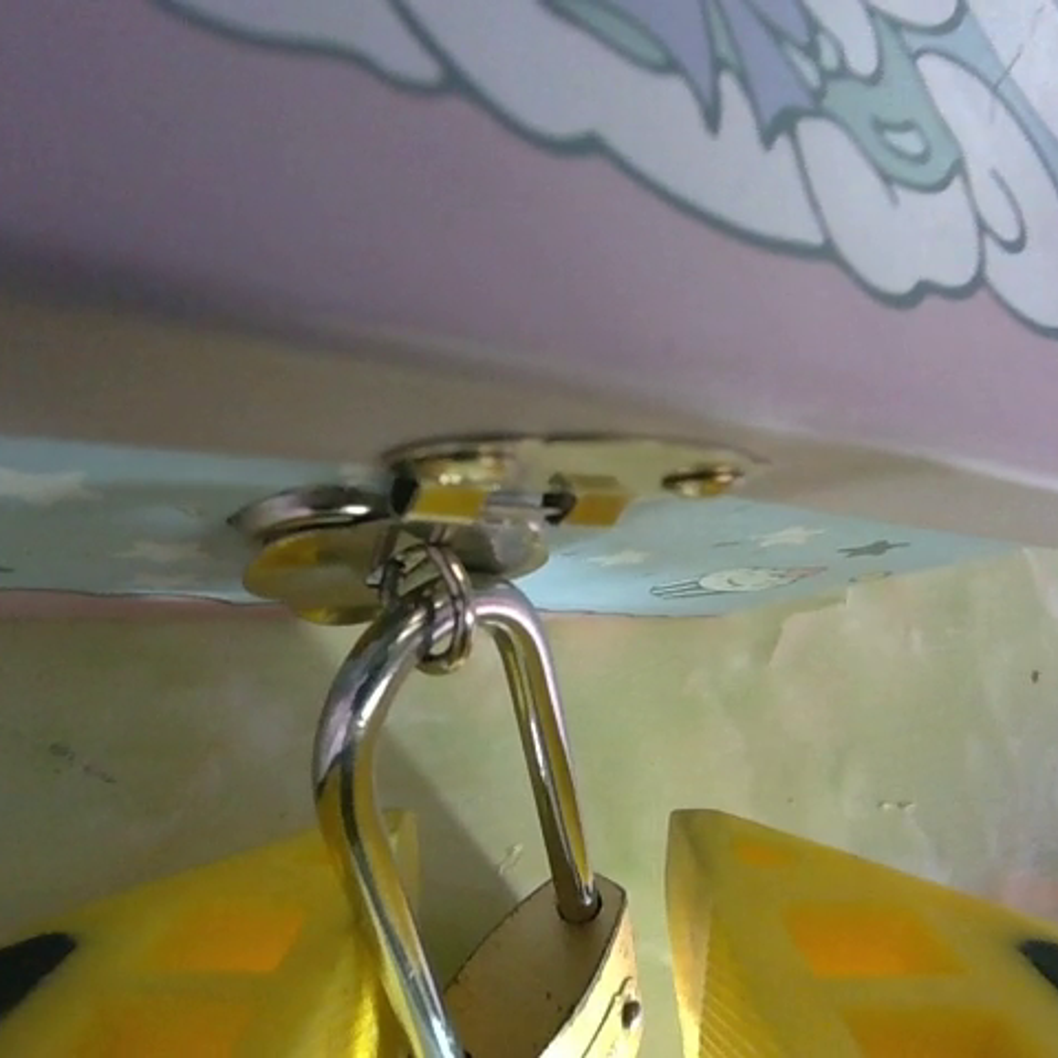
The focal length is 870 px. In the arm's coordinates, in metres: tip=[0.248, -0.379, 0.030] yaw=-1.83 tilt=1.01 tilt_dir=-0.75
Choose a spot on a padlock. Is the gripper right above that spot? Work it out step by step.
Padlock: at (536, 992)
Where the gripper would land: (466, 801)
Gap right in the picture: about -0.006 m (measured in the arm's xy plane; from this camera angle, the point appears right of the landing spot)
Gap up in the picture: about -0.018 m
Picture right, in the arm's axes = (cos(yaw), sin(yaw)) = (cos(-1.83), sin(-1.83)) = (-0.256, -0.967)
Picture up, in the arm's axes = (-sin(yaw), cos(yaw)) = (0.967, -0.256)
Move = gap right * picture right + gap up * picture up = -0.006 * (-0.256, -0.967) + (-0.018) * (0.967, -0.256) = (-0.016, 0.010) m
Target = tip + move = (0.248, -0.379) + (-0.016, 0.010) = (0.232, -0.369) m
Length of the move = sqrt((-0.016)^2 + 0.010^2) = 0.019 m
Lined up (within 0.02 m)? 0.019 < 0.02, so yes
